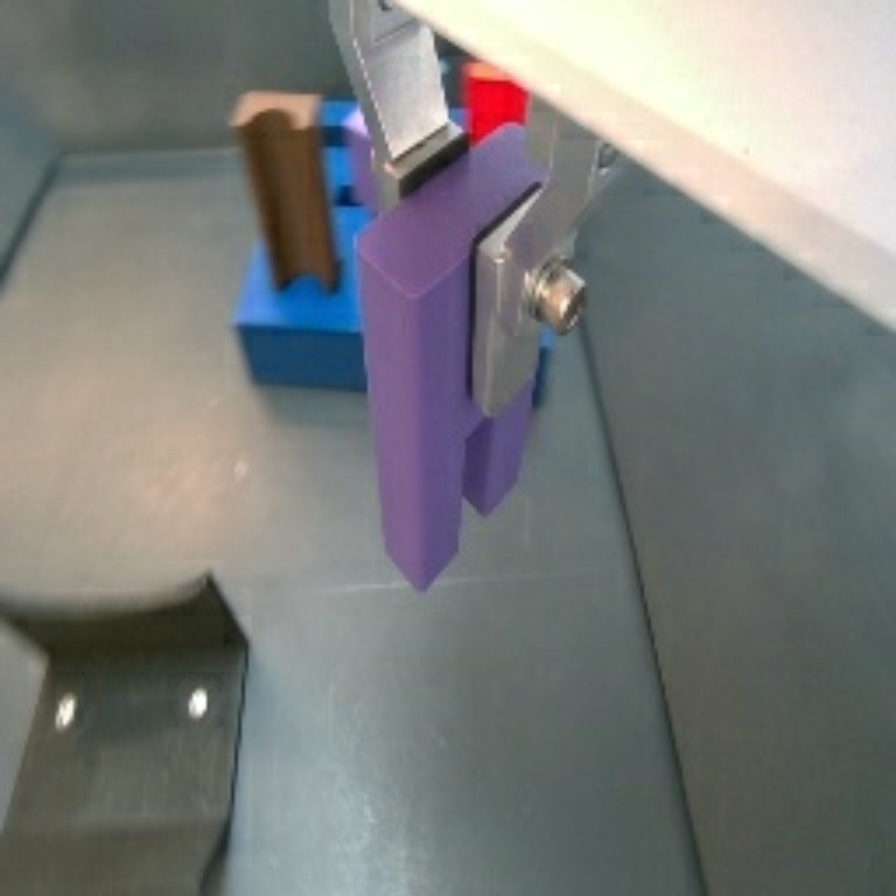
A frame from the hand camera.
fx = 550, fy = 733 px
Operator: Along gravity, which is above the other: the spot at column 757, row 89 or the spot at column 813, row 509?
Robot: The spot at column 757, row 89
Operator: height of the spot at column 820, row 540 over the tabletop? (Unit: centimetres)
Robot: Around 8.5 cm
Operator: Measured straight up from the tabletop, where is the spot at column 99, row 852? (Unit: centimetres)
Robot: Around 2.0 cm
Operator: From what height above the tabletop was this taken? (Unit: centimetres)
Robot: Around 33.0 cm
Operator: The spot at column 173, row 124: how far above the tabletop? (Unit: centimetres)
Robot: Around 2.1 cm
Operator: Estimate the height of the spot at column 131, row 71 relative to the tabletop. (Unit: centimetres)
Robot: Around 5.9 cm
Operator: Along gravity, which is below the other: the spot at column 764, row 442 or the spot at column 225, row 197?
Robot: The spot at column 225, row 197
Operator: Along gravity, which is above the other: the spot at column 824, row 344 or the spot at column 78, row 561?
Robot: The spot at column 824, row 344
